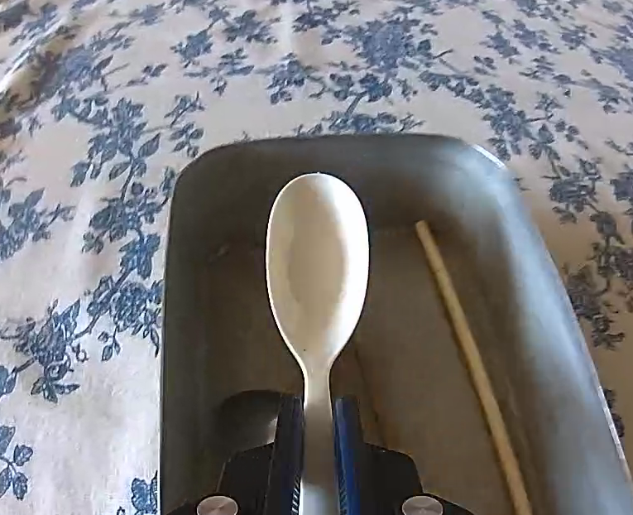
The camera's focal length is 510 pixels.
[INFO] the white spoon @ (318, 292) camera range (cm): 14.9
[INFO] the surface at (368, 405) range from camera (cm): 17.8
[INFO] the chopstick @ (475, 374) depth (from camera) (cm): 18.3
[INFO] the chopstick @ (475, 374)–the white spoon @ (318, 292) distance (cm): 7.6
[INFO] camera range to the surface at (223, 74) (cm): 31.2
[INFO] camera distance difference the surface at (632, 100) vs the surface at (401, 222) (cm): 9.9
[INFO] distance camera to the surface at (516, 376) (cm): 18.1
